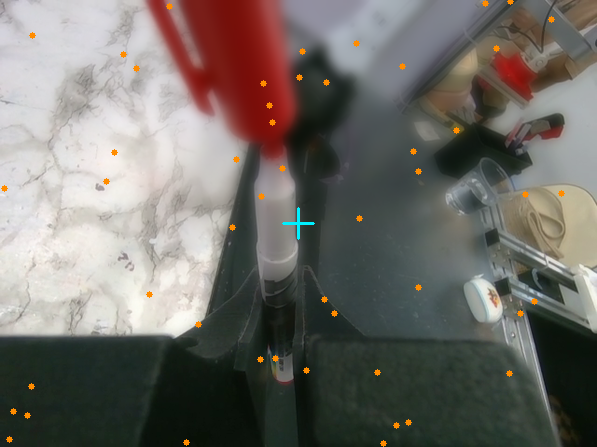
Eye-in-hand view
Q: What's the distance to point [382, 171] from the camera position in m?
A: 0.645 m
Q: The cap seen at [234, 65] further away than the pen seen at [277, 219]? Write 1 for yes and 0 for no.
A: 0
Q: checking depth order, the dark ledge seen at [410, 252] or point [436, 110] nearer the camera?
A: the dark ledge seen at [410, 252]
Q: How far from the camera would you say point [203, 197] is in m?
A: 0.431 m
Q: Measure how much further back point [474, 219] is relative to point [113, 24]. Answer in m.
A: 0.272 m
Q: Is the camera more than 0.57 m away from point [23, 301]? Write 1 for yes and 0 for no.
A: 0
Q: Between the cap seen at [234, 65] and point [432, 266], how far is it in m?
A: 0.606 m
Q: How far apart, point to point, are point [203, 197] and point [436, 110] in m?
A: 0.617 m
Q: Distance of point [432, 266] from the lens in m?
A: 0.603 m
